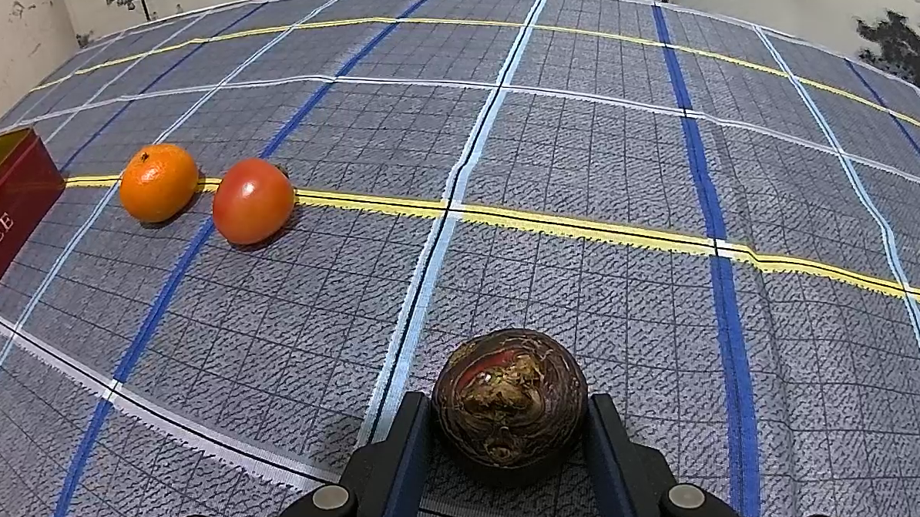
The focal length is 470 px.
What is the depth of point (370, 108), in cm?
23.1
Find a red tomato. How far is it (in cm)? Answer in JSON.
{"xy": [253, 203], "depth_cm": 15.3}
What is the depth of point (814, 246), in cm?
16.9
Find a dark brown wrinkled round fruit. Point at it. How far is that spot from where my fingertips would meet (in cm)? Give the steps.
Where the fingertips would meet: at (508, 416), depth ≈ 12.9 cm
Dark brown wrinkled round fruit: at (510, 390), depth ≈ 10.3 cm
Forward = object depth - fingertip depth = 10.3 - 12.9 = -2.6 cm
Right of the fingertips ≈ 0.0 cm
Down from the fingertips ≈ -1.4 cm
Distance = √(forward² + right² + down²) = √((-2.6)² + 0.0² + (-1.4)²) = 3.0 cm
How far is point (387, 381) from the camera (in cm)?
13.3
